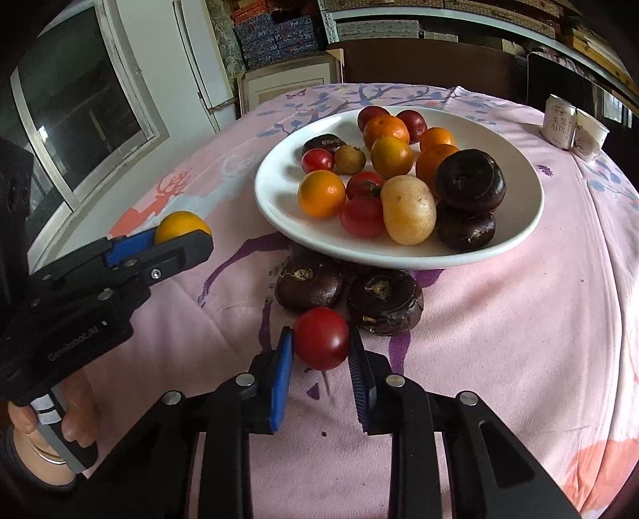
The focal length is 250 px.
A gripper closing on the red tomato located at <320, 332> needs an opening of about 27 mm.
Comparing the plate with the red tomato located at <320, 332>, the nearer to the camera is the red tomato.
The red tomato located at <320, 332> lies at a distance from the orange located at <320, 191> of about 101 mm.
